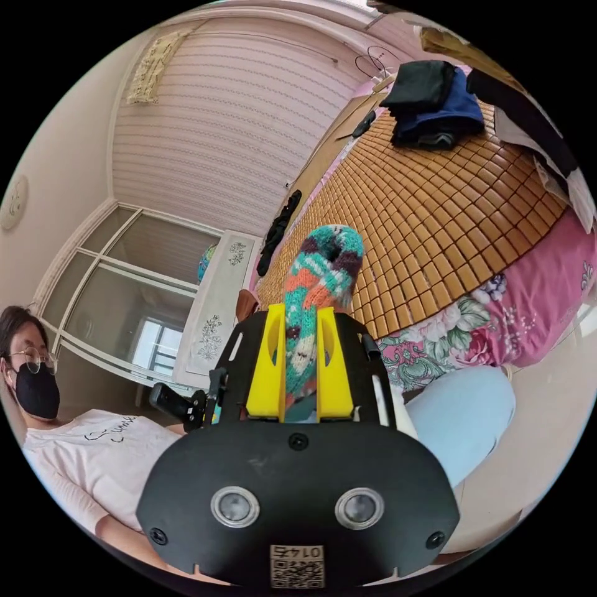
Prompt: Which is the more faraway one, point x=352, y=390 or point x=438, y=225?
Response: Point x=438, y=225

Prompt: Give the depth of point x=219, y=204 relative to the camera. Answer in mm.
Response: 1780 millimeters

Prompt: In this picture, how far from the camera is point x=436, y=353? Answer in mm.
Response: 217 millimeters

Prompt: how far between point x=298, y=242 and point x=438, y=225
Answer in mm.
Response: 717 millimeters

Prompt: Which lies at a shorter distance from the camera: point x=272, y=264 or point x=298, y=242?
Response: Point x=298, y=242

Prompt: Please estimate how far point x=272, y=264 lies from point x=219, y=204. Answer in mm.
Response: 1321 millimeters

